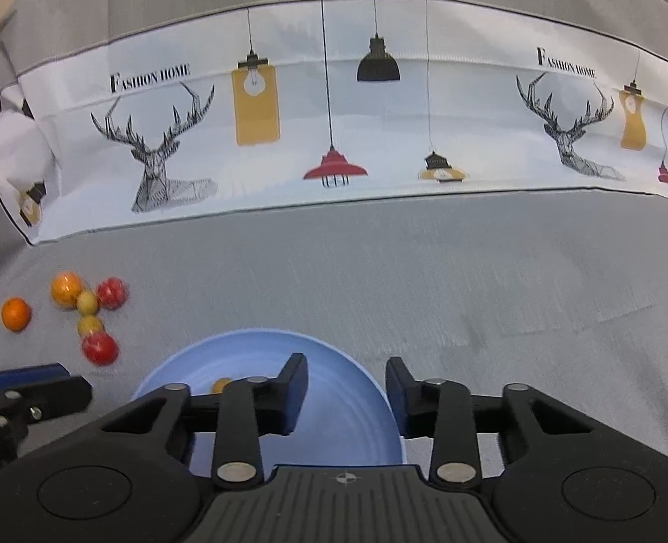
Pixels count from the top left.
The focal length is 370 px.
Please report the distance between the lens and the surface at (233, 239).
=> 393 mm
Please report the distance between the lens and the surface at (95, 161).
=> 465 mm
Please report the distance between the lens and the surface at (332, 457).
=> 226 mm
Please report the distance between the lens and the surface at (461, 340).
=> 286 mm
